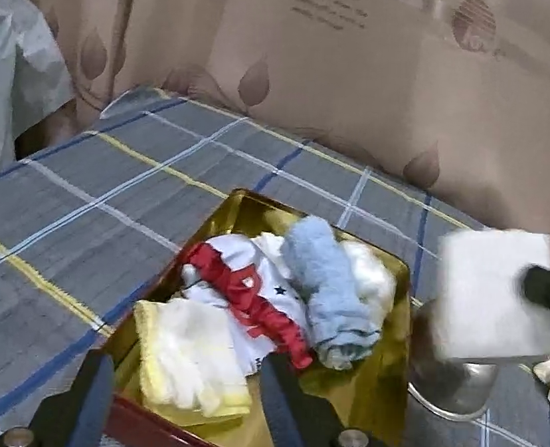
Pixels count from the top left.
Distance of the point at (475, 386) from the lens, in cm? That's 29.2 centimetres.
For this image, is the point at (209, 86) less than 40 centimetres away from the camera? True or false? false
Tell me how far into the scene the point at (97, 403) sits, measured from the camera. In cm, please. Estimated at 8.8 centimetres.
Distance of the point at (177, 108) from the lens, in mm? 604 millimetres.
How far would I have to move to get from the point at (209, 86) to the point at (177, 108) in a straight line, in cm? Roughly 8.6 centimetres.
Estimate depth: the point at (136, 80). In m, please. It's 0.619 metres away.
